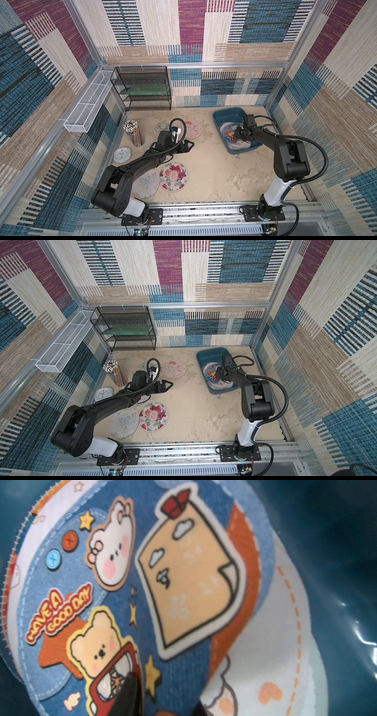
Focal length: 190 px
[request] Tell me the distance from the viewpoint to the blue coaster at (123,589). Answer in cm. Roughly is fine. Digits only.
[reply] 11
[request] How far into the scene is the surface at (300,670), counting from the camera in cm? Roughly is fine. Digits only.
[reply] 13
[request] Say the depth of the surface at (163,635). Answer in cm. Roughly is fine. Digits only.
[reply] 7
